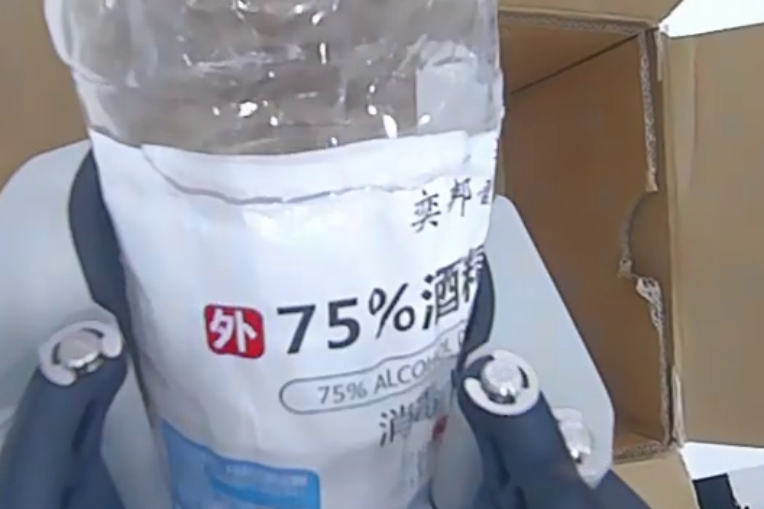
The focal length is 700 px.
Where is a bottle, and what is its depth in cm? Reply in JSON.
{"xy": [277, 7], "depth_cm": 7.8}
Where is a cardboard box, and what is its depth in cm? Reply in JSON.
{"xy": [734, 204], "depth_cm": 36.3}
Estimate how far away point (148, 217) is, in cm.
9.0
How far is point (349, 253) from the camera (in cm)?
8.6
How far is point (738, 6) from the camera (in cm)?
61.3
